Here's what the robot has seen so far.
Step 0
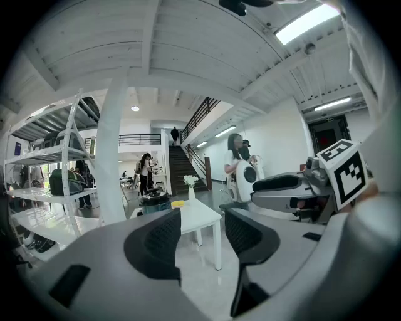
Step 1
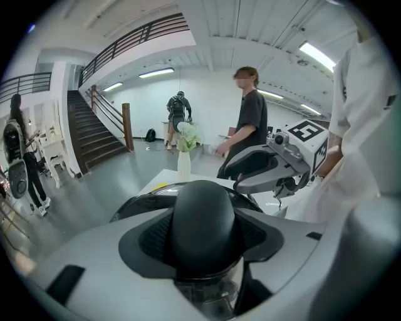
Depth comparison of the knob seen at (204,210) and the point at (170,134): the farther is the point at (170,134).
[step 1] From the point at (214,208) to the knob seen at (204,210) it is 0.01 meters.
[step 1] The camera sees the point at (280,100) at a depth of 3.34 meters.
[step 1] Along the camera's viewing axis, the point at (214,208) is 0.09 meters out.
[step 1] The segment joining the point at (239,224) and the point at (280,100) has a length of 5.85 meters.
